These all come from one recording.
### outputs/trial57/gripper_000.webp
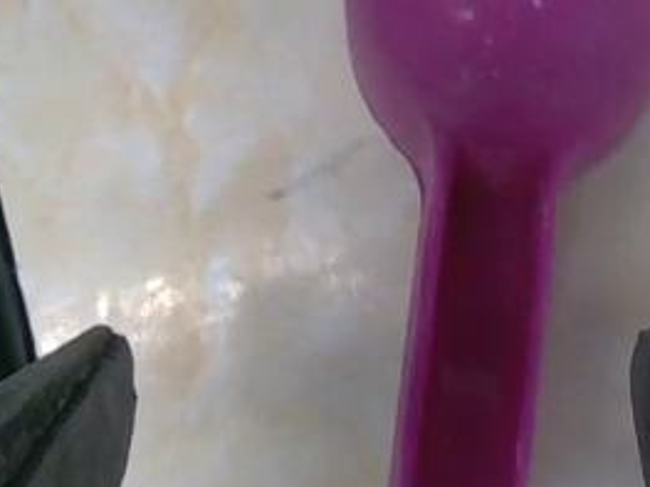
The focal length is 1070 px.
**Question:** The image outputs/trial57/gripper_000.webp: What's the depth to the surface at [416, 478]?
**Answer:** Approx. 17.4cm

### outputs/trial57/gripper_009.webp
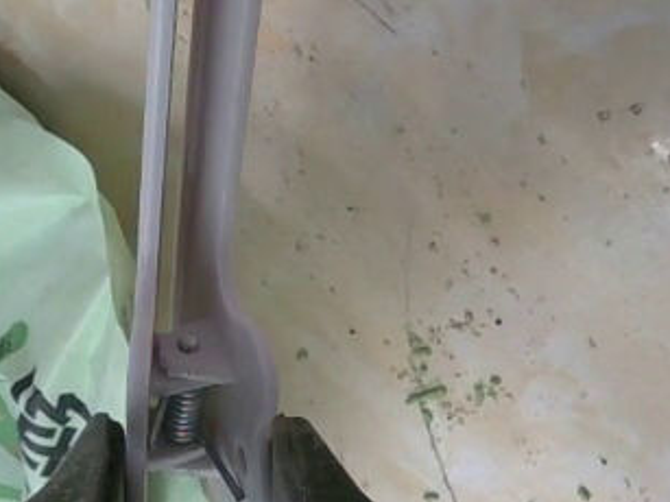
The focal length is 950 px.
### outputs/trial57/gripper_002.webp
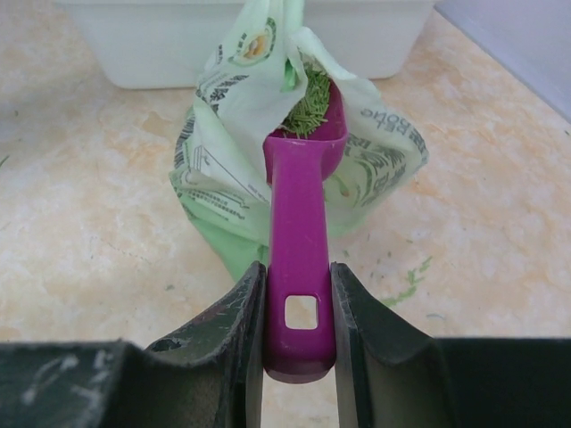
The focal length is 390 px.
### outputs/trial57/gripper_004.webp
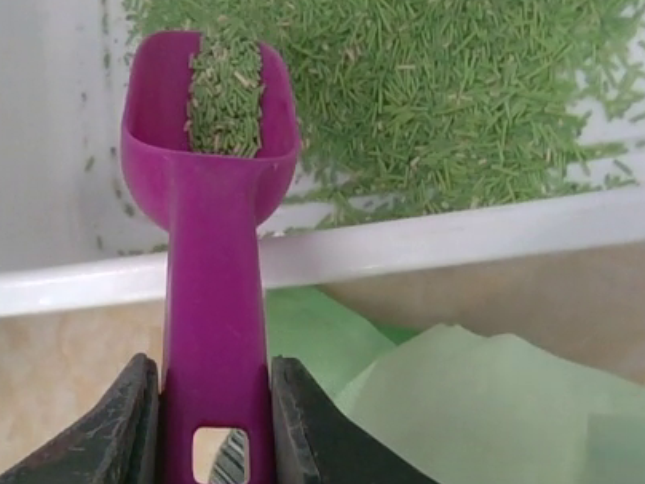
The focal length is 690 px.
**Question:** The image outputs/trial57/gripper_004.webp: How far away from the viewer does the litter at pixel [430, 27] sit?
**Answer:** Approx. 35.5cm

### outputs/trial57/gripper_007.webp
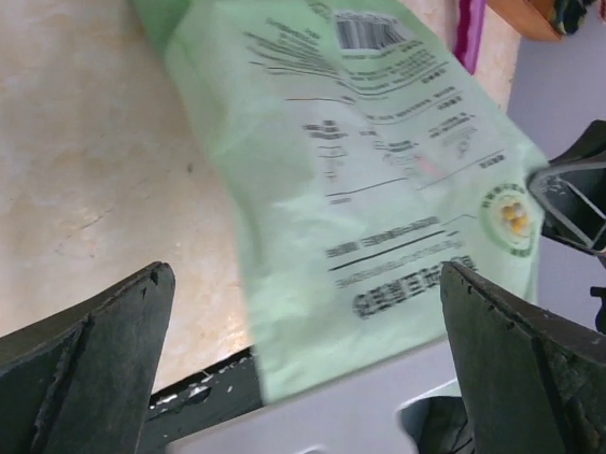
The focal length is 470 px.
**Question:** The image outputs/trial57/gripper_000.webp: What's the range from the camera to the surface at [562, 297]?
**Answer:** Approx. 19.4cm

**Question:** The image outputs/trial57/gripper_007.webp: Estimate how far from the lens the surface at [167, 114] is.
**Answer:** Approx. 29.1cm

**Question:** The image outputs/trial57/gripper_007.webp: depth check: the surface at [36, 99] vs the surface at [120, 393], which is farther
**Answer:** The surface at [36, 99]

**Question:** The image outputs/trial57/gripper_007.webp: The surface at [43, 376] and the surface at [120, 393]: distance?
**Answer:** Approx. 3.4cm

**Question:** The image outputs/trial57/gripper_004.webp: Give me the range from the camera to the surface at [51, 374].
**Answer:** Approx. 38.1cm

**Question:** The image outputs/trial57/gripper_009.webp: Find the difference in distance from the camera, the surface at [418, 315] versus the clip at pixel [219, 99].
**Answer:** Approx. 8.0cm

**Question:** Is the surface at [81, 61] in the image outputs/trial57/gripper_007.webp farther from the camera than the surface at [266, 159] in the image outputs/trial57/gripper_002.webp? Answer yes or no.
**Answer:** Yes

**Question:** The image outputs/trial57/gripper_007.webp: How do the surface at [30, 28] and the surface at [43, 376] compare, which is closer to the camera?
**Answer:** The surface at [43, 376]

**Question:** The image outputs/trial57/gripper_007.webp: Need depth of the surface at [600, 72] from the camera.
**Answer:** Approx. 70.4cm

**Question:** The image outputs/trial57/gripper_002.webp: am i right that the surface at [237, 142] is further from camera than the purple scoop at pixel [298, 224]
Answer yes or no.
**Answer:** Yes

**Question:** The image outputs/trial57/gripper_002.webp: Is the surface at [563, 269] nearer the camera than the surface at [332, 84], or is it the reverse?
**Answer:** The surface at [332, 84]

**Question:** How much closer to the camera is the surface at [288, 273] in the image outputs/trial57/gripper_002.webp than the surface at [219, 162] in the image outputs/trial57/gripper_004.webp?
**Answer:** 4.2cm

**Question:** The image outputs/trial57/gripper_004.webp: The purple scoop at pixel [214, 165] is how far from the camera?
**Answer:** Approx. 17.3cm

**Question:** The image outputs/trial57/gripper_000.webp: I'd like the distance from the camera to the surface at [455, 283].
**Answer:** Approx. 17.6cm

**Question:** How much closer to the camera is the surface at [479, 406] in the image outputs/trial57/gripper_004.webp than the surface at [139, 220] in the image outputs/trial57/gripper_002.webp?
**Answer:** 23.4cm

